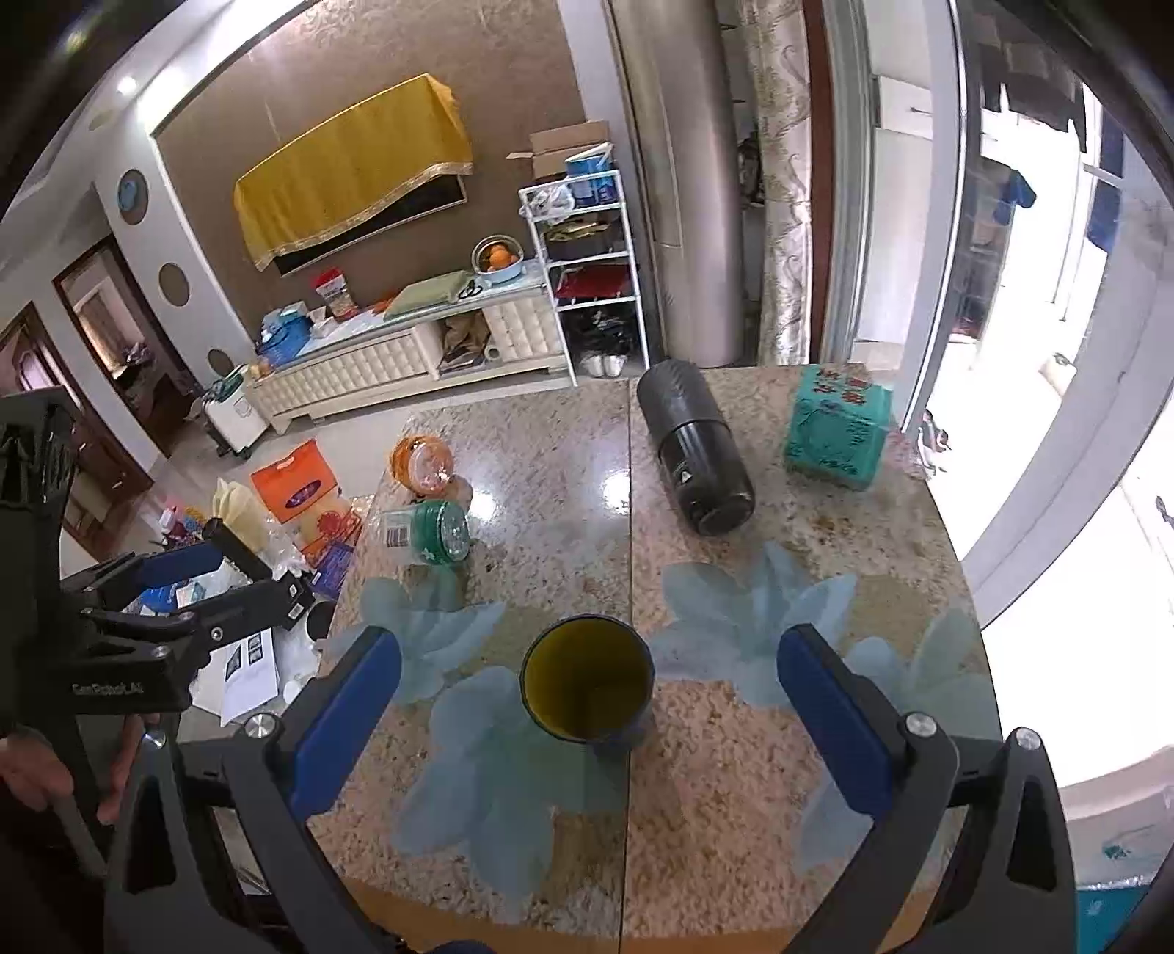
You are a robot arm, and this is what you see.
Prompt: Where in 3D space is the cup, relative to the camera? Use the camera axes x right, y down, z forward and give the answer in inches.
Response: 0.0, 4.5, 11.0

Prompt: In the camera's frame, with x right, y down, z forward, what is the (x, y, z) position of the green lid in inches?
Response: -5.0, 0.7, 14.2

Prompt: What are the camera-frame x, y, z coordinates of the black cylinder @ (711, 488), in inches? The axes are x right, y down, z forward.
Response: 3.5, -0.4, 12.8

